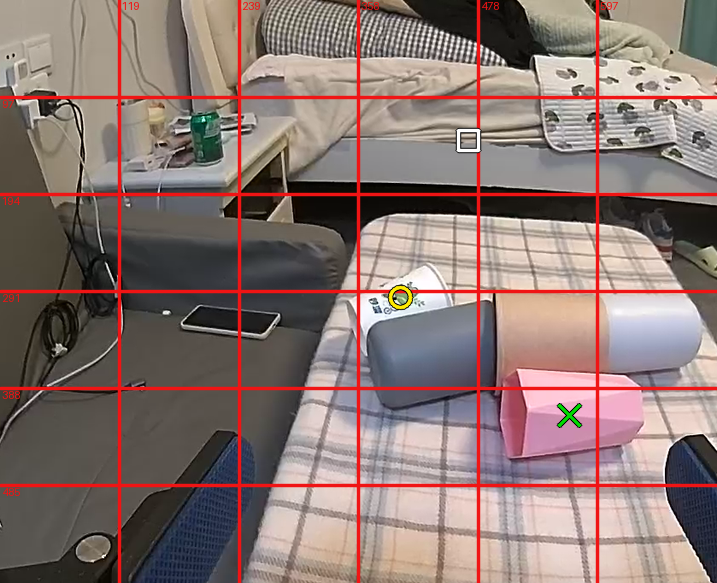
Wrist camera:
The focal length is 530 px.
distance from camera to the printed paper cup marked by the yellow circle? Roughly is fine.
Depth: 45 cm.
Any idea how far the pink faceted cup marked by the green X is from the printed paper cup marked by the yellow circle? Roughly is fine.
My estimate is 18 cm.
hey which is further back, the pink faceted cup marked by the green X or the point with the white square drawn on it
The point with the white square drawn on it is deeper.
